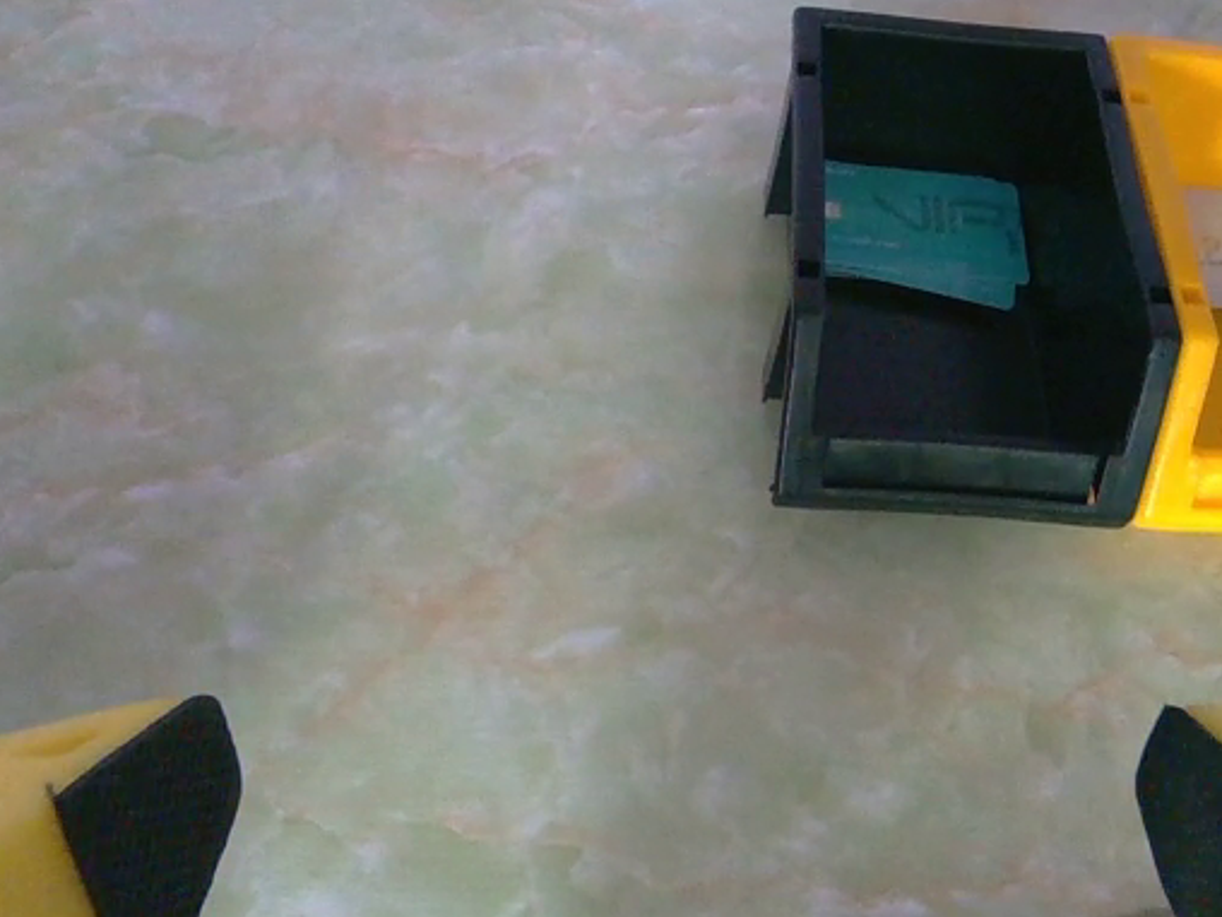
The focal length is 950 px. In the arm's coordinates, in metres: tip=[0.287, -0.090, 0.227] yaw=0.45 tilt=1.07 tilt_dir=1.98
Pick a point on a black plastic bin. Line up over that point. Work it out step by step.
Black plastic bin: pixel (927, 403)
Spot straight below the gripper: (633, 882)
Gap right in the picture: about 0.103 m
Gap up in the picture: about 0.163 m
Picture right, in the arm's axes = (cos(yaw), sin(yaw)) = (cos(0.45), sin(0.45)) = (0.900, 0.435)
Picture up, in the arm's axes = (-sin(yaw), cos(yaw)) = (-0.435, 0.900)
Move = gap right * picture right + gap up * picture up = 0.103 * (0.900, 0.435) + 0.163 * (-0.435, 0.900) = (0.022, 0.192) m
Target = tip + move = (0.287, -0.090) + (0.022, 0.192) = (0.309, 0.102) m
Distance to move = sqrt(0.022^2 + 0.192^2) = 0.193 m
Already lined up (within 0.02 m)? 0.193 >= 0.02, so no
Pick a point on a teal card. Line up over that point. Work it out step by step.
Teal card: pixel (922, 229)
Spot straight below the gripper: (633, 882)
Gap right in the picture: about 0.108 m
Gap up in the picture: about 0.240 m
Picture right, in the arm's axes = (cos(yaw), sin(yaw)) = (cos(0.45), sin(0.45)) = (0.900, 0.435)
Picture up, in the arm's axes = (-sin(yaw), cos(yaw)) = (-0.435, 0.900)
Move = gap right * picture right + gap up * picture up = 0.108 * (0.900, 0.435) + 0.240 * (-0.435, 0.900) = (-0.007, 0.263) m
Target = tip + move = (0.287, -0.090) + (-0.007, 0.263) = (0.280, 0.173) m
Distance to move = sqrt((-0.007)^2 + 0.263^2) = 0.263 m
Already lined up (within 0.02 m)? 0.263 >= 0.02, so no
